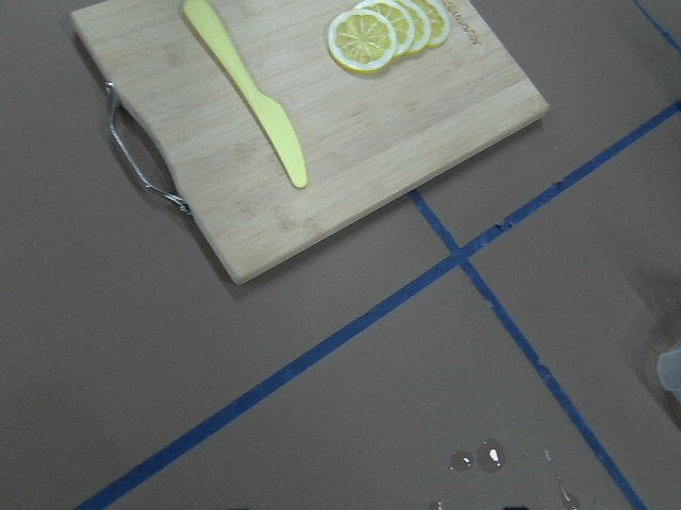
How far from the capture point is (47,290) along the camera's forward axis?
12.51 inches

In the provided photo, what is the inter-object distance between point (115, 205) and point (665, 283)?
0.463 metres

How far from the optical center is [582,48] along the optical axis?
509 mm

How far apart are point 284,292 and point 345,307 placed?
0.150 ft

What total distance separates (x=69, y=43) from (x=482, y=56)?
0.343m

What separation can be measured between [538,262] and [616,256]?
8.1 cm

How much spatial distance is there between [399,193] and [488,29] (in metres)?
0.200

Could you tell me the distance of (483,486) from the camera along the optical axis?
1.145 ft

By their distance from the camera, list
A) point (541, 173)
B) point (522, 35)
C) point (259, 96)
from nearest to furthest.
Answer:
point (259, 96), point (541, 173), point (522, 35)

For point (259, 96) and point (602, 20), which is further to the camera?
point (602, 20)

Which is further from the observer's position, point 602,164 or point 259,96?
point 602,164

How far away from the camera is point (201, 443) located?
1.026 ft

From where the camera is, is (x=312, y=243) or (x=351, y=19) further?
(x=351, y=19)

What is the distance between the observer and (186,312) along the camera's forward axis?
33.4 centimetres

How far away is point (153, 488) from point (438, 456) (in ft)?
0.619

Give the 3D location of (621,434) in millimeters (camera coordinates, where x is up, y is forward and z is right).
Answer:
(-139, 387, 221)

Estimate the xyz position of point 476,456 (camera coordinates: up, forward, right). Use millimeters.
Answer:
(-142, 354, 97)

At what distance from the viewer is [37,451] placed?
11.42 inches

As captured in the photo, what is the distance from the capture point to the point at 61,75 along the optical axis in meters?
0.363

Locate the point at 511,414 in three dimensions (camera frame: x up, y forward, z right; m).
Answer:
(-0.118, 0.370, 0.127)

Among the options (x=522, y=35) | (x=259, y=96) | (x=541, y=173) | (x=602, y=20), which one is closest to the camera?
(x=259, y=96)

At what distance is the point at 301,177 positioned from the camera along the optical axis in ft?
1.208

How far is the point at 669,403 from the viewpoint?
0.407 meters
